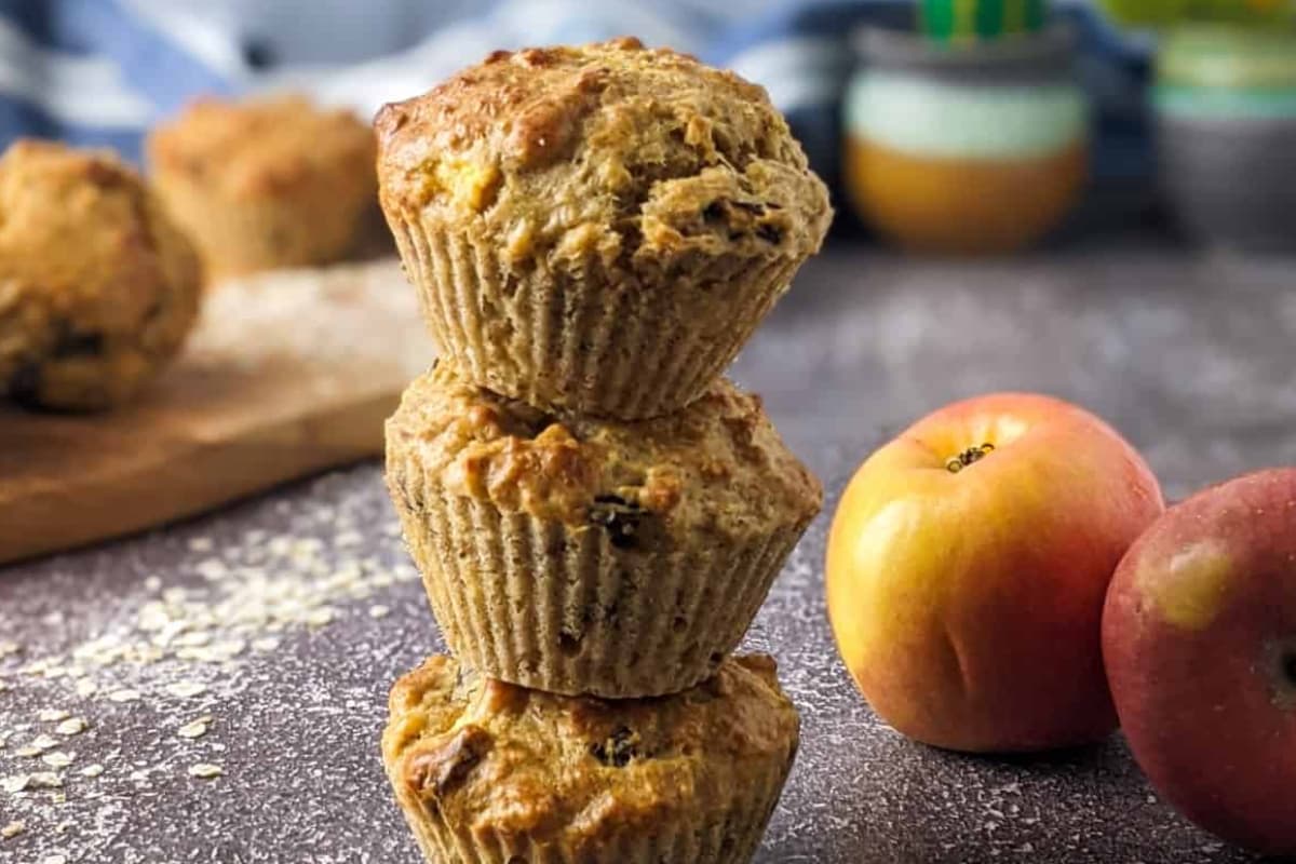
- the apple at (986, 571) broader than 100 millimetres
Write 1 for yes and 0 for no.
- 0
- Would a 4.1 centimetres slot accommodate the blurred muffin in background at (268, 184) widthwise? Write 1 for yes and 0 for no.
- 0
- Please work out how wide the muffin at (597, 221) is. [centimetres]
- 6.9 centimetres.
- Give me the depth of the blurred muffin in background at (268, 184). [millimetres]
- 860 millimetres.
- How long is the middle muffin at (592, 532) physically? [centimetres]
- 6.3 centimetres.
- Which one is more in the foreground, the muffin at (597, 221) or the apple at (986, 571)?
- The muffin.
